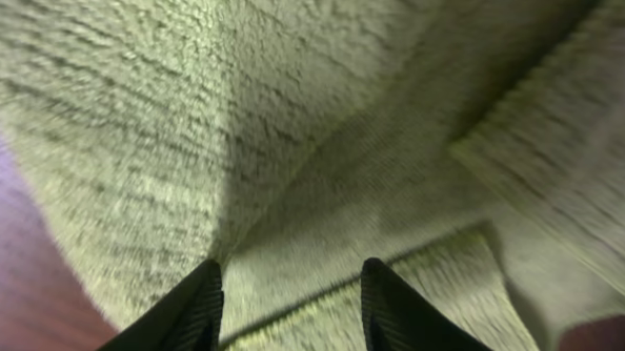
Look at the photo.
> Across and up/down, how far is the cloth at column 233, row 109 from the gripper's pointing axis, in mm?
Left 13mm, up 49mm
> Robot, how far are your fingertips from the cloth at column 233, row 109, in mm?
Approx. 51mm
